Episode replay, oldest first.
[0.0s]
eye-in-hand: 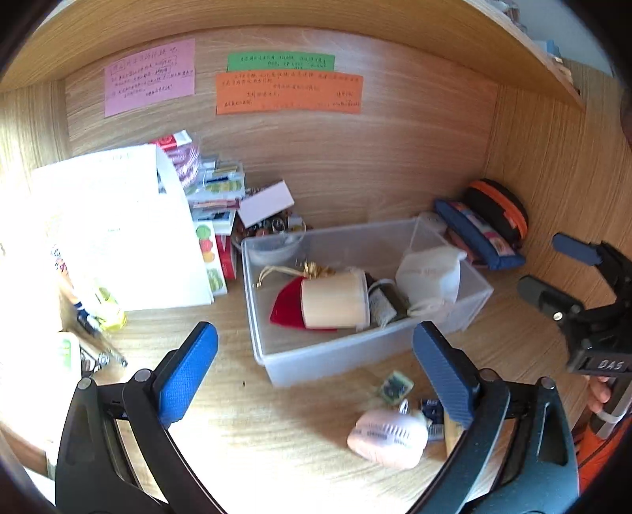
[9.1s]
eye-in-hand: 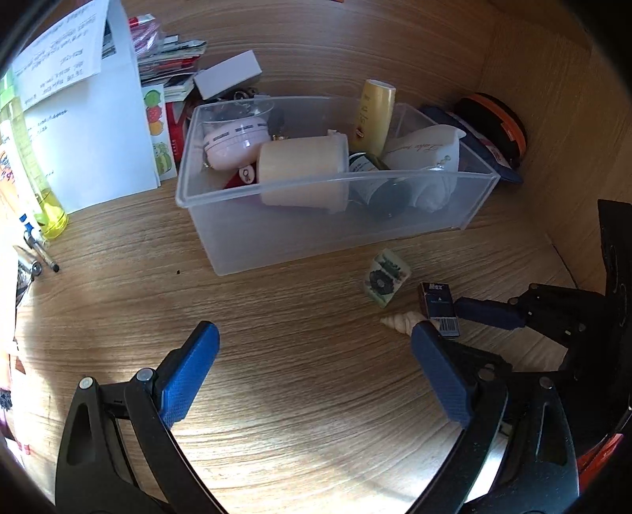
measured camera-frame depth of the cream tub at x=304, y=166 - 162 millimeters
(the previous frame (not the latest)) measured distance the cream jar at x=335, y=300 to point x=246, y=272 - 91 millimeters
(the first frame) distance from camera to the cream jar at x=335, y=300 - 230 millimeters
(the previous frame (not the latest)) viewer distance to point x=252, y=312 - 196 millimeters
